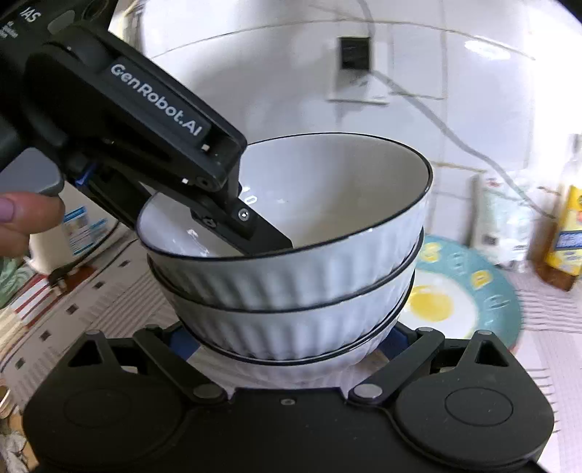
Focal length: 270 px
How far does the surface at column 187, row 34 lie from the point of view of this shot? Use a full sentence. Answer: The range from the camera to the surface at column 187, row 34 is 33.4 centimeters.
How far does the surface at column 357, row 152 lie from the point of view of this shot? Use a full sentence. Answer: The range from the camera to the surface at column 357, row 152 is 12.9 centimeters.
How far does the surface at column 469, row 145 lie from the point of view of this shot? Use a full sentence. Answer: The range from the camera to the surface at column 469, row 145 is 30.7 centimeters.
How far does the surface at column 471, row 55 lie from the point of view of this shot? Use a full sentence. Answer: The range from the camera to the surface at column 471, row 55 is 23.4 centimeters.
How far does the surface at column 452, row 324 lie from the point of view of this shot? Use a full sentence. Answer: The range from the camera to the surface at column 452, row 324 is 22.5 centimeters.
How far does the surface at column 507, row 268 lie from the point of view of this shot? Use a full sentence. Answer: The range from the camera to the surface at column 507, row 268 is 31.7 centimeters.
